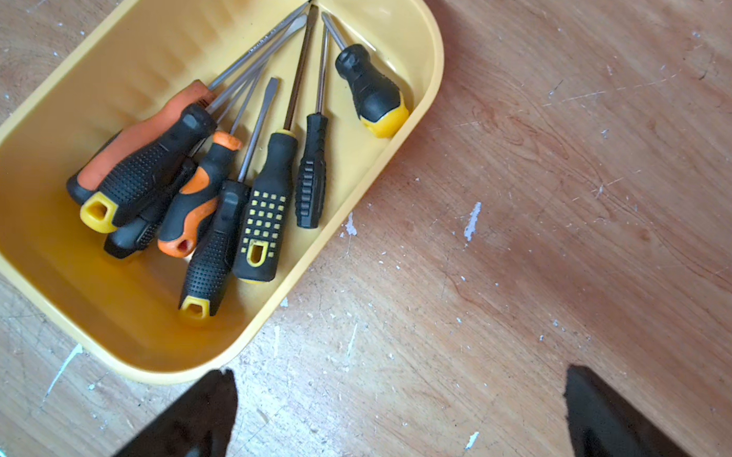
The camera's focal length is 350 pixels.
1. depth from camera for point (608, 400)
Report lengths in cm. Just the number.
7.8
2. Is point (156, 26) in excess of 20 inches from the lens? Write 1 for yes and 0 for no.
0
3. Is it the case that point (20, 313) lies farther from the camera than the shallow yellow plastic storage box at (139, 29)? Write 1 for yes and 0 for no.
1
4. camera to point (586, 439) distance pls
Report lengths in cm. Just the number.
8.7
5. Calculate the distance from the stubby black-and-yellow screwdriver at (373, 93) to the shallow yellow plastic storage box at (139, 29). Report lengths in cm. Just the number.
14.5
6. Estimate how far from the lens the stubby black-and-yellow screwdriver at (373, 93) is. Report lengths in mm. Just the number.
233
